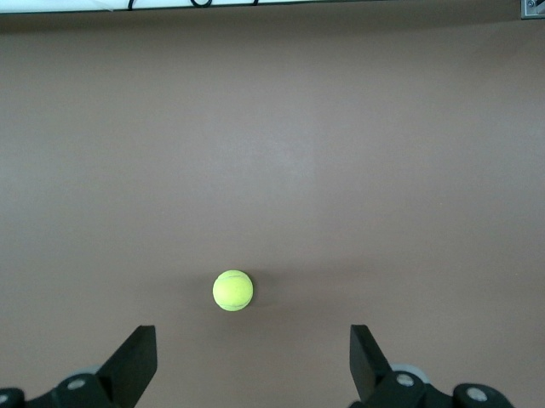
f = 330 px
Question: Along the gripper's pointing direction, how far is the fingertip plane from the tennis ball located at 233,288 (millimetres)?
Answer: 346 mm.

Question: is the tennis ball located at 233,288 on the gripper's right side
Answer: No.

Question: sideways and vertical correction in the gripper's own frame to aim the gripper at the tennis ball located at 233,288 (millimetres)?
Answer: Left by 55 mm and down by 96 mm.

